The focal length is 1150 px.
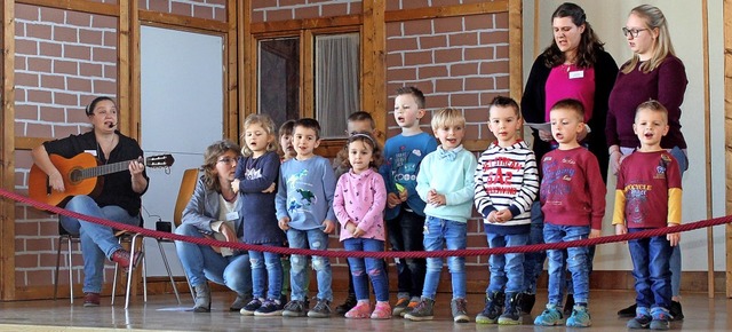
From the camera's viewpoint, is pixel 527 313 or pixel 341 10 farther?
pixel 341 10

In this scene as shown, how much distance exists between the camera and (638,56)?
5.63m

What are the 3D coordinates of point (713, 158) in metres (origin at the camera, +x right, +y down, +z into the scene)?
(2.36, -0.05, 7.81)

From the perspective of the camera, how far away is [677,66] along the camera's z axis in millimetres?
5477

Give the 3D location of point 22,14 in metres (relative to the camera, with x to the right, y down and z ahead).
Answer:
(-2.29, -1.01, 7.66)

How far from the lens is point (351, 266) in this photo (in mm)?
5957

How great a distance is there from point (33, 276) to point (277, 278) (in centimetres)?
230

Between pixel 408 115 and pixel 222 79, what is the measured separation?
2.95m

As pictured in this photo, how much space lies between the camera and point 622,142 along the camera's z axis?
18.4 feet

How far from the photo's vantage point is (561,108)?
207 inches

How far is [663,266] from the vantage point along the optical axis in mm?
5102

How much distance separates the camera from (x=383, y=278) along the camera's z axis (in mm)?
5883

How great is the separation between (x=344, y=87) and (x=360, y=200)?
2.77m

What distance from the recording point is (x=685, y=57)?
796cm

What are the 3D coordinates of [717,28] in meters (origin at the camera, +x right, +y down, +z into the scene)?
(2.38, -0.93, 7.79)

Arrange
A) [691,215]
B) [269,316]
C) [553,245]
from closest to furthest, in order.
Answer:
[553,245] < [269,316] < [691,215]

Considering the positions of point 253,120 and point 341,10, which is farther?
point 341,10

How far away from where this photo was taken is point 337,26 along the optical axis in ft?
27.9

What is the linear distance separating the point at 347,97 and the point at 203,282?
239cm

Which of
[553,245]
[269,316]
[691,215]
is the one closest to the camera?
[553,245]

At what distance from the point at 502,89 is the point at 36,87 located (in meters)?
3.18

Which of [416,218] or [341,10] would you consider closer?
[416,218]

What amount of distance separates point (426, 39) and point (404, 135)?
217 cm
